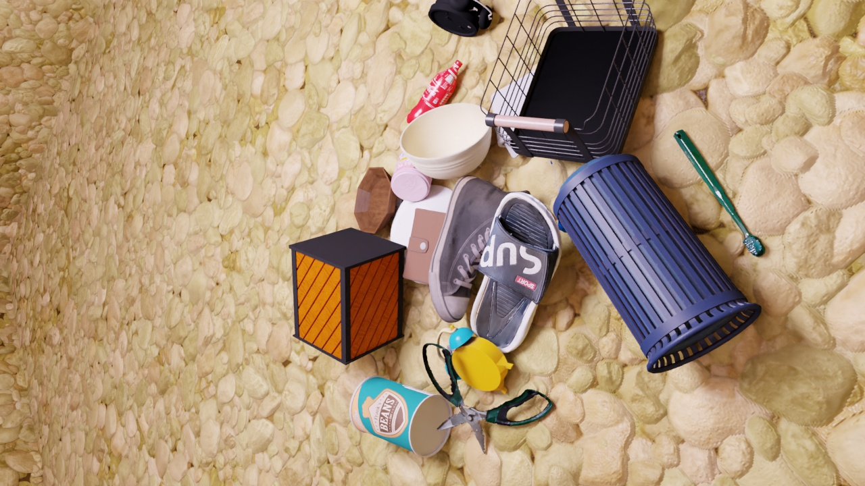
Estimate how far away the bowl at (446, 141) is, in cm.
100.8
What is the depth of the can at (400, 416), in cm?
102.9
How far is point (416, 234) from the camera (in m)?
1.049
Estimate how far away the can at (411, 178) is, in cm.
106.6
